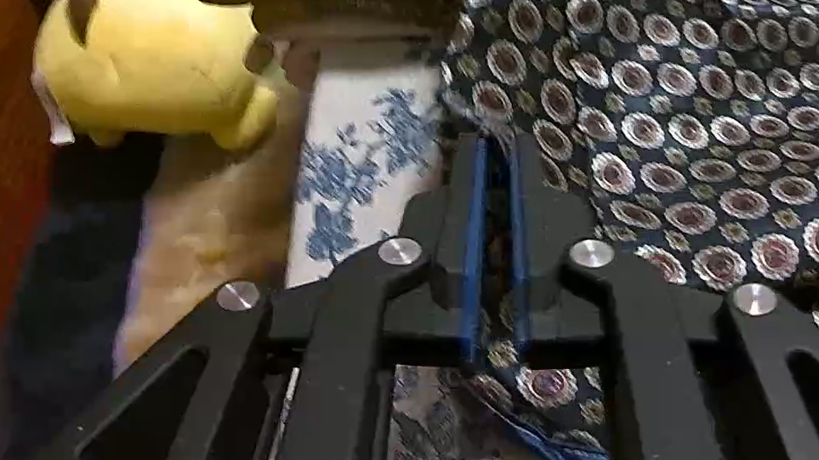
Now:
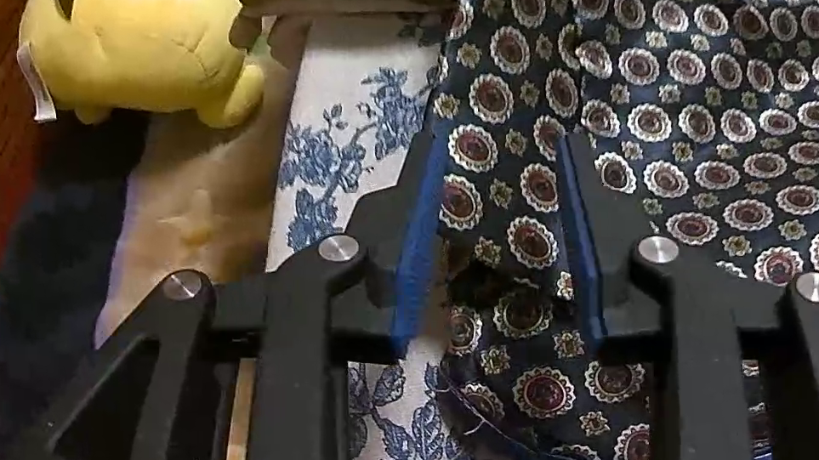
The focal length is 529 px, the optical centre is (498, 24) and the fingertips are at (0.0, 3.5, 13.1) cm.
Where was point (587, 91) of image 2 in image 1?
[583, 99]
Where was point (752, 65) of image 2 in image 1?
[741, 76]
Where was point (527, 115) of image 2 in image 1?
[526, 121]
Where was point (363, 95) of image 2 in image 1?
[374, 114]
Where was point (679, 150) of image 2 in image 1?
[671, 155]
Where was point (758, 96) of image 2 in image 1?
[747, 103]
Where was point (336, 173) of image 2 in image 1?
[351, 188]
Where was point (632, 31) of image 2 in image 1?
[625, 44]
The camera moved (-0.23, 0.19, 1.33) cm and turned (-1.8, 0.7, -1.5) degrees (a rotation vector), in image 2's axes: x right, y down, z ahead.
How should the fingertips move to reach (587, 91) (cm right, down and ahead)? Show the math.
Match in image 1: (583, 99)
Lens distortion: small
Corrected for the turn = (583, 99) rotated by (1.8, -0.7, 1.5) degrees = (574, 84)
Disparity in x = 574 - 587 = -13 px
Pixels from centre = 574 - 498 = 76 px
Depth = (focal length × move right - pixels from centre × move ahead) / disparity = (529 × (-0.23) - 76 × 1.33) / (-13) = (-121.67 - 101.08) / (-13) = -222.75 / (-13) = 17.1 cm
Right of the camera = (x - centre x) × depth / focal length = (587 - 498) × 17.1 / 529 = 2.9 cm
Down from the camera = (y - centre y) × depth / focal length = (91 - 24) × 17.1 / 529 = 2.2 cm
Offset = (right, down, depth) - fingertips = (2.9, 2.2, 17.1) - (0.0, 3.5, 13.1) = (2.9, -1.3, 4.0) cm
Would the fingertips close on that exact spot? no
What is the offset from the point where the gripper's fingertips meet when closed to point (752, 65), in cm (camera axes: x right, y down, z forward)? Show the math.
Match in image 1: (741, 76)
Lens distortion: large, but it has little effect on this depth
Corrected for the turn = (741, 76) rotated by (1.8, -0.7, 1.5) degrees = (731, 65)
Disparity in x = 731 - 752 = -21 px
Pixels from centre = 731 - 498 = 233 px
Depth = (focal length × move right - pixels from centre × move ahead) / disparity = (529 × (-0.23) - 233 × 1.33) / (-21) = (-121.67 - 309.89) / (-21) = -431.56 / (-21) = 20.6 cm
Right of the camera ≈ 10.8 cm
Down from the camera ≈ 1.8 cm
Offset = (right, down, depth) - fingertips = (10.8, 1.8, 20.6) - (0.0, 3.5, 13.1) = (10.8, -1.7, 7.5) cm
Would the fingertips close on that exact spot? no
